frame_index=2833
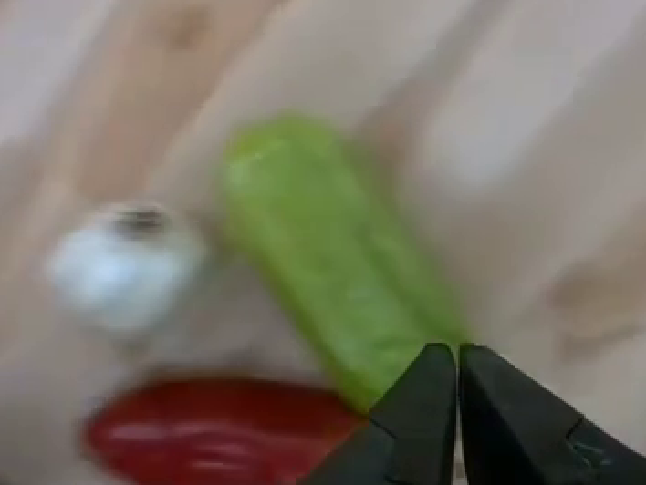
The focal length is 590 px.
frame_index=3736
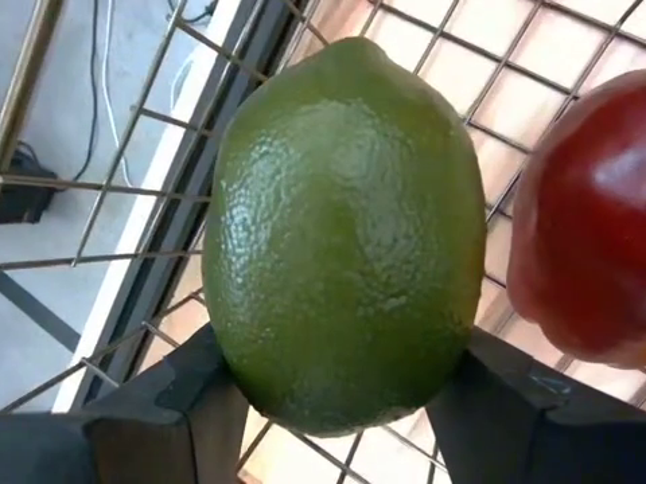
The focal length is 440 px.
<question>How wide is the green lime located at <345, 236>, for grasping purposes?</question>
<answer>0.048 m</answer>
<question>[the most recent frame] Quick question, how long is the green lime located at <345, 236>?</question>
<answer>0.071 m</answer>
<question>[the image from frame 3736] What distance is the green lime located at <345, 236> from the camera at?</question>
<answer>0.065 m</answer>
